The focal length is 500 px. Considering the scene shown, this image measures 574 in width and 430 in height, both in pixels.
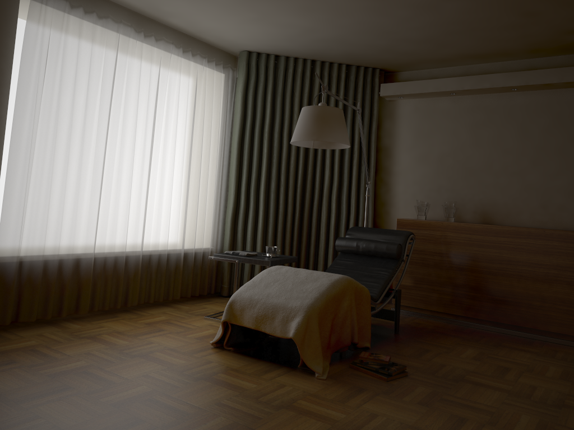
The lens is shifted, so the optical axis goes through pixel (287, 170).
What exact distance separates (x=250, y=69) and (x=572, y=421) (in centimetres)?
387

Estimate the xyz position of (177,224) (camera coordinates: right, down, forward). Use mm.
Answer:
(-973, 480, 4420)

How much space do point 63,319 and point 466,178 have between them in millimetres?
3768

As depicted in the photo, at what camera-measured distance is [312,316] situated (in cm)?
285

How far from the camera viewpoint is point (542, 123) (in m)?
4.54

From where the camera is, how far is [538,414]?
2.44m

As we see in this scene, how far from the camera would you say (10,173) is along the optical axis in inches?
128

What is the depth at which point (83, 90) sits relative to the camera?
368 centimetres

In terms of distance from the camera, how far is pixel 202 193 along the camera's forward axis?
15.5 ft

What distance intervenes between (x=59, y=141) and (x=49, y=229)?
623 mm

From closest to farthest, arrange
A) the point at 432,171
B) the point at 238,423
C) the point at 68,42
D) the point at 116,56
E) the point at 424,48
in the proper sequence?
the point at 238,423
the point at 68,42
the point at 116,56
the point at 424,48
the point at 432,171

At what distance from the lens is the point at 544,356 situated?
11.5ft

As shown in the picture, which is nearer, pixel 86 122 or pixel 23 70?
pixel 23 70

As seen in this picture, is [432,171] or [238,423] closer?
[238,423]

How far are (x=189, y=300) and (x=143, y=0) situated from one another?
266 centimetres

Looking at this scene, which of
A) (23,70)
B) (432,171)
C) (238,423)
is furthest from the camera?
(432,171)

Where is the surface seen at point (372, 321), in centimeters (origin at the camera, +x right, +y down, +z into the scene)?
(74, 130, 426)

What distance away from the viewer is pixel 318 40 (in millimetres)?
4527

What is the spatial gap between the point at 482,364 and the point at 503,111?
251 cm

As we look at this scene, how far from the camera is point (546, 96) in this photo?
454 centimetres

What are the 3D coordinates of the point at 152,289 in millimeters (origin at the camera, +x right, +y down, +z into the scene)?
(-1146, 1010, 4208)

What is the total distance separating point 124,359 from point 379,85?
3.78 m

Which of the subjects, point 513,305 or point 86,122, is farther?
point 513,305
